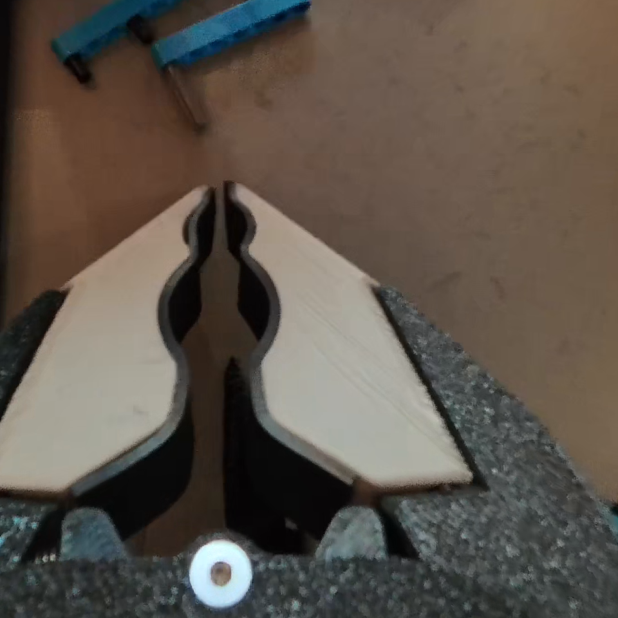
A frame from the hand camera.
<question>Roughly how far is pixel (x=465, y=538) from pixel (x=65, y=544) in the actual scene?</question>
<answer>It comes to 1.8 inches.</answer>
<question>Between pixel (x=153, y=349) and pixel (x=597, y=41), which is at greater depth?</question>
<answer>Pixel (x=597, y=41) is the farther one.</answer>
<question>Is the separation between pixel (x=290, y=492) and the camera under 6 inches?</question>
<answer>yes</answer>
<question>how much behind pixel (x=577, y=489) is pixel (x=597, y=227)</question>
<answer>My estimate is 4.1 inches.</answer>
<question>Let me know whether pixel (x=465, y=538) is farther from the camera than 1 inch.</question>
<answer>yes</answer>
